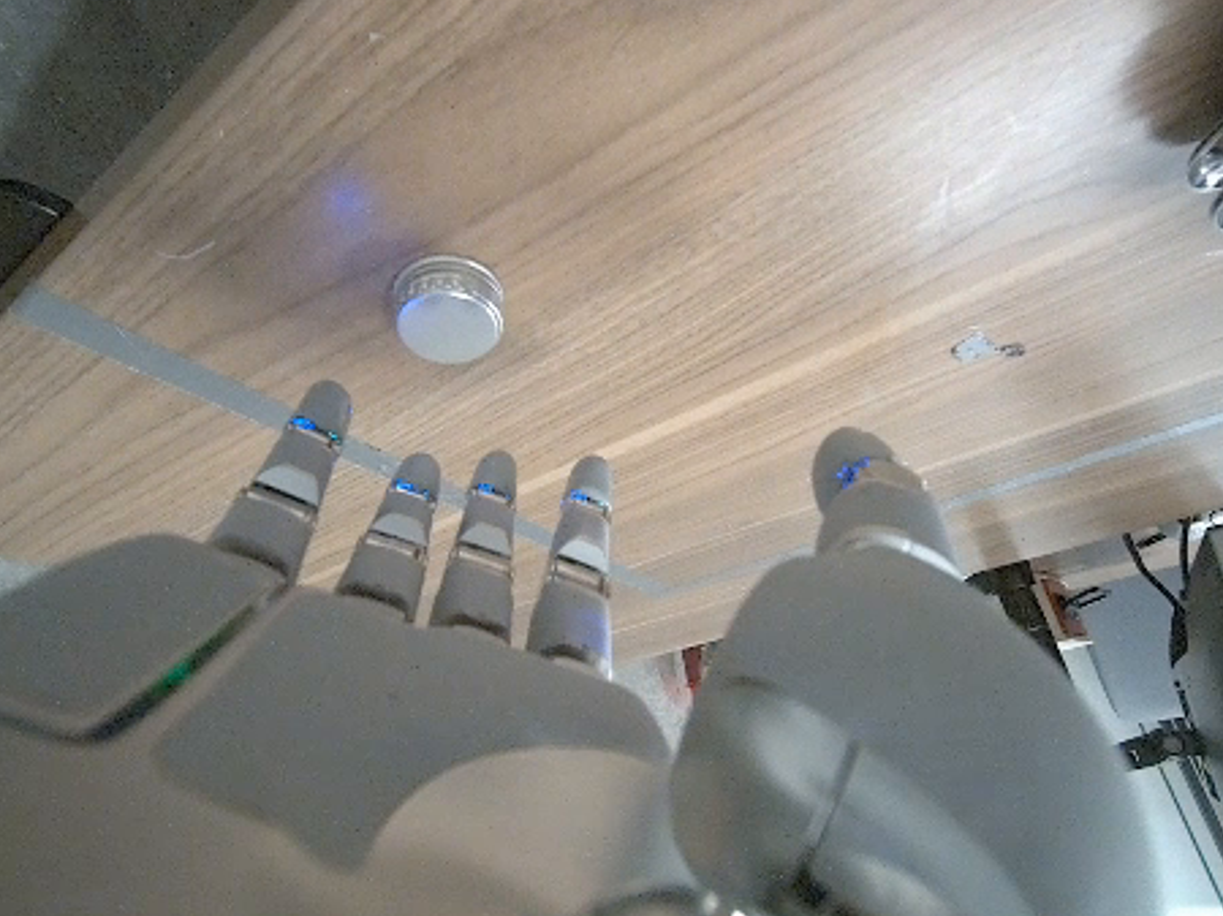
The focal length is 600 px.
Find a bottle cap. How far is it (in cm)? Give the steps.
Location: (447, 316)
Edge pixels: (395, 311), (501, 311)
Span in the image = 501 - 395 = 106 px
True span ≈ 3.5 cm
Depth = focal length × true span / span in the image = 600 × 3.5 / 106 = 19.8 cm
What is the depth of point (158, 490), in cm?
29.9
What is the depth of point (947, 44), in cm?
16.0
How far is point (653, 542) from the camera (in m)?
0.441
